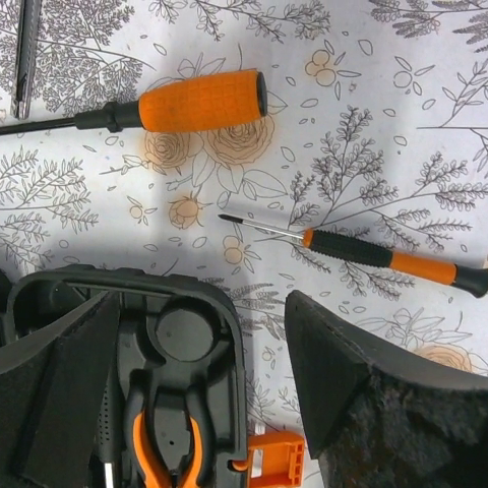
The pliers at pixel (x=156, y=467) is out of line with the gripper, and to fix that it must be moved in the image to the right.
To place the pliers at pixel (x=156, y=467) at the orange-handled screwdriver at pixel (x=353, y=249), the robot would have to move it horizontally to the right in the image.
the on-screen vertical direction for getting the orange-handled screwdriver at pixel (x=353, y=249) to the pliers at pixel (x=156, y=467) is down
